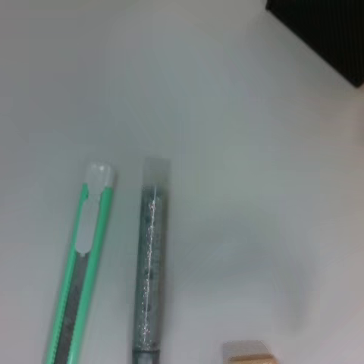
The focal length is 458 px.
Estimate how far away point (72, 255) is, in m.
0.24
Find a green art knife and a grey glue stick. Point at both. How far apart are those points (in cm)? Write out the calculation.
Green art knife: at (79, 280), depth: about 23.5 cm
Grey glue stick: at (149, 265), depth: about 23.1 cm
Difference in the image plane: about 3.7 cm
Depth difference = 23.5 - 23.1 = 0.4 cm
Straight-line distance = sqrt(difference in the image plane^2 + depth difference^2) = sqrt(3.7^2 + 0.4^2) = 3.7 cm
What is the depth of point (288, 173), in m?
0.25
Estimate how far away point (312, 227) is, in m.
0.24
